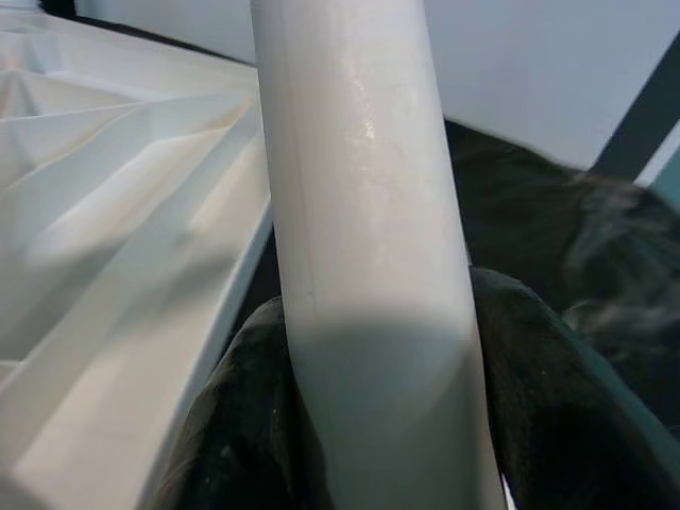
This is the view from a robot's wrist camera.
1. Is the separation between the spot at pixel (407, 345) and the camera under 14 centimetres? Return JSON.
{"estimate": true}
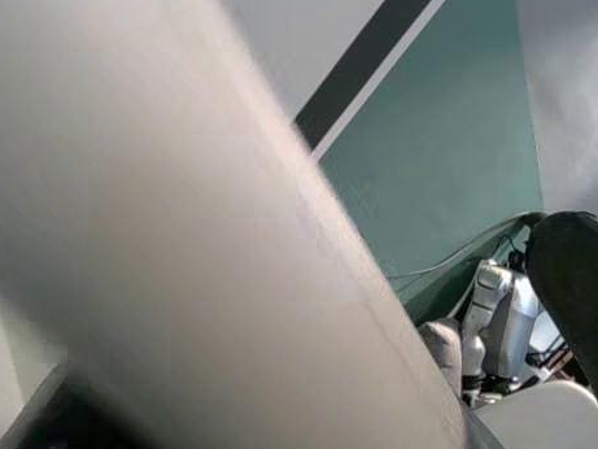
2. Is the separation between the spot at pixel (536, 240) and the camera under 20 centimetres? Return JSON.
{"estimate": true}
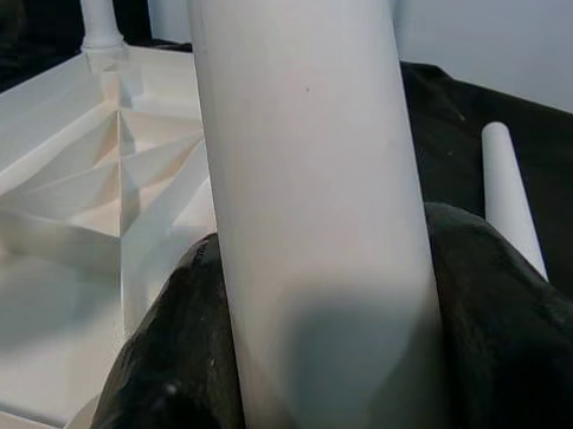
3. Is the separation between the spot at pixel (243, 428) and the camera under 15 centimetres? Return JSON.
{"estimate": true}
